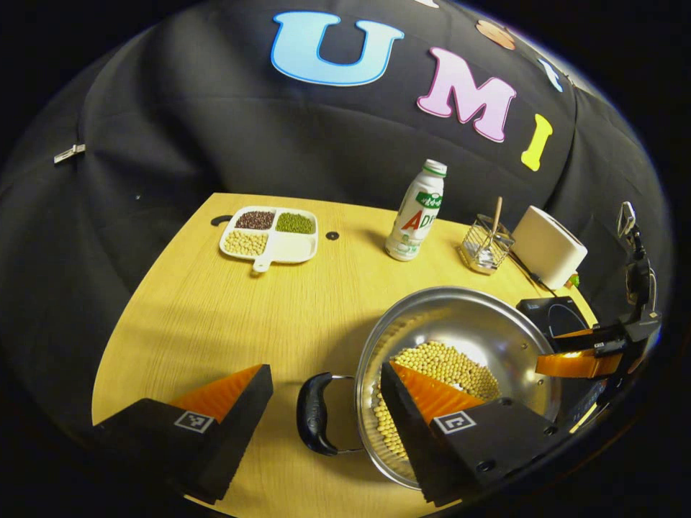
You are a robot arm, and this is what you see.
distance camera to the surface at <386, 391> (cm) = 12.2
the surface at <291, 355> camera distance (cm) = 22.3
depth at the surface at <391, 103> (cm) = 43.6
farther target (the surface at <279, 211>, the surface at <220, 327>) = surface at <279, 211>
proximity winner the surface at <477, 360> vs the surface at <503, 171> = surface at <477, 360>
